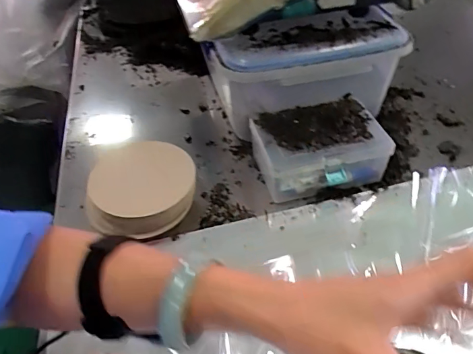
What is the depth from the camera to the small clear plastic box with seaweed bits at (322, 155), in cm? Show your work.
Edge pixels: (256, 163), (389, 135)
True span across the line of sight ≈ 20.2 cm
Span in the image = √((389 - 256)² + (163 - 135)²) = 136 px
Focal length ≈ 410 px
Depth = focal length · true span / span in the image = 410 · 20.2 / 136 = 60.9 cm
